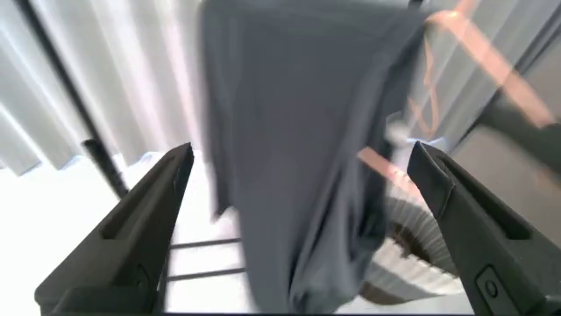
pixel (431, 113) z-depth: 169 centimetres
pixel (105, 36) z distance from camera: 112 centimetres
distance camera to pixel (213, 268): 123 centimetres
